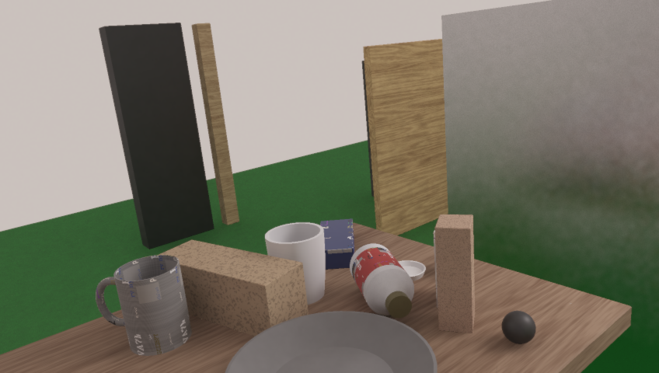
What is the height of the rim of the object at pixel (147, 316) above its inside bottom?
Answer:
3.8 inches
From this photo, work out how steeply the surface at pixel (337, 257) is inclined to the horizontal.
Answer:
90°
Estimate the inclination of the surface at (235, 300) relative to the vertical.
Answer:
0°
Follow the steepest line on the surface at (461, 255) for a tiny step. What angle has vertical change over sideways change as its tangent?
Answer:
90°
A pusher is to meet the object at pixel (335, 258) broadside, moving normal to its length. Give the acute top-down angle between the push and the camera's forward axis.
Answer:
88°
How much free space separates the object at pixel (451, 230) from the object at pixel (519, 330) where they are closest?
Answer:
1.3 inches
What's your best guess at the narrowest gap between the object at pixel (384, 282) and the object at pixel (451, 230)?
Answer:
1.2 inches
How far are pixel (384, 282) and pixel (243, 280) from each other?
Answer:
6.9 inches
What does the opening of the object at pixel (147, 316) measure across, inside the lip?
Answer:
3.0 inches
